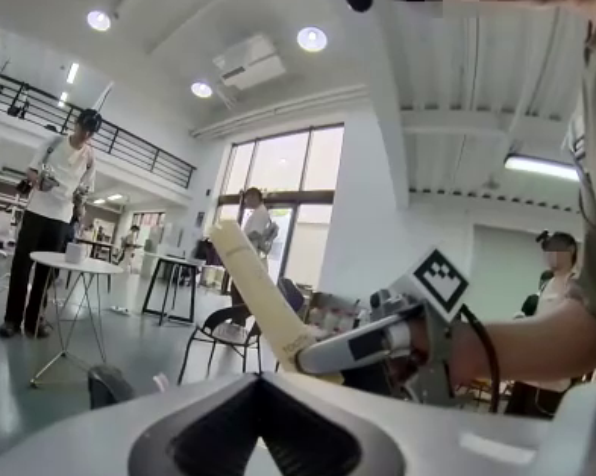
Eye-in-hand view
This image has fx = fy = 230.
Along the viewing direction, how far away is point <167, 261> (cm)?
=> Maybe 222.7 centimeters.
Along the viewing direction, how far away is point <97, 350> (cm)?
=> Maybe 106.5 centimeters.
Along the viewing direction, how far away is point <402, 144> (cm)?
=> Maybe 224.9 centimeters.
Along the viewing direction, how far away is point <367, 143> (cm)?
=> Maybe 428.9 centimeters.
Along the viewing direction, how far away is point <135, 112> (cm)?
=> Maybe 460.9 centimeters.
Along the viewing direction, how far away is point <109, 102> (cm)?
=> Maybe 404.2 centimeters.
